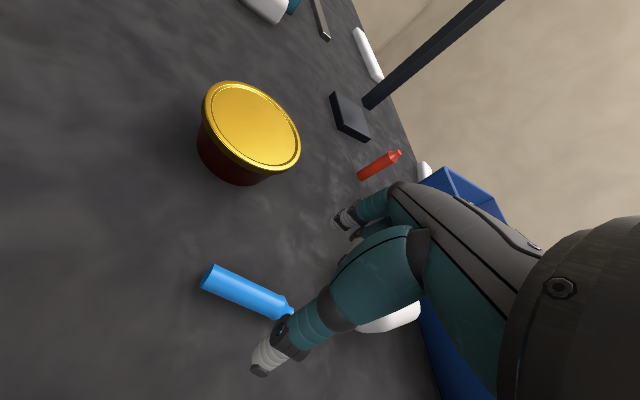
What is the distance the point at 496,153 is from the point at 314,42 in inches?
97.98

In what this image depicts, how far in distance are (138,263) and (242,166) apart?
106 millimetres

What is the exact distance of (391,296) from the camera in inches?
2.93

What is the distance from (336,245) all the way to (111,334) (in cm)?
23.2

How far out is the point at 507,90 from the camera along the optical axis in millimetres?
2353

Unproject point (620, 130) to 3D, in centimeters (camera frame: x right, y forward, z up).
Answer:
(224.6, 178.5, 52.0)

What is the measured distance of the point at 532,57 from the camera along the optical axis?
224.5 cm

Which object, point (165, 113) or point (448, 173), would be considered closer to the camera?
point (165, 113)

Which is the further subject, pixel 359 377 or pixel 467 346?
pixel 359 377

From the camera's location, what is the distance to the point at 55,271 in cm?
14.5

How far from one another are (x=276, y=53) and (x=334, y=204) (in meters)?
0.295

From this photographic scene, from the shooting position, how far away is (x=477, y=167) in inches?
96.20

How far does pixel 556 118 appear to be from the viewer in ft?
6.748

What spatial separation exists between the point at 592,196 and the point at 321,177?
2.562 metres

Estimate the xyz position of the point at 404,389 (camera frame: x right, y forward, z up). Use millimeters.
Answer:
(105, 295, -235)

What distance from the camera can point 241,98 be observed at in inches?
9.37

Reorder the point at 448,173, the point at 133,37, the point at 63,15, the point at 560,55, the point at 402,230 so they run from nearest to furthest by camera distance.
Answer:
1. the point at 402,230
2. the point at 63,15
3. the point at 133,37
4. the point at 448,173
5. the point at 560,55

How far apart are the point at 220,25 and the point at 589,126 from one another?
2.793 meters

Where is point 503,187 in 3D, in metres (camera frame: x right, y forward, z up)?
(1.736, 2.258, 0.118)

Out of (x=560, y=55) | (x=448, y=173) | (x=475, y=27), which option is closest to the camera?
(x=448, y=173)

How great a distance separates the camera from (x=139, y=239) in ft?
0.587

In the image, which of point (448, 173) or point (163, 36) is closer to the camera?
point (163, 36)

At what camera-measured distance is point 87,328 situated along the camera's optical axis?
5.65 inches
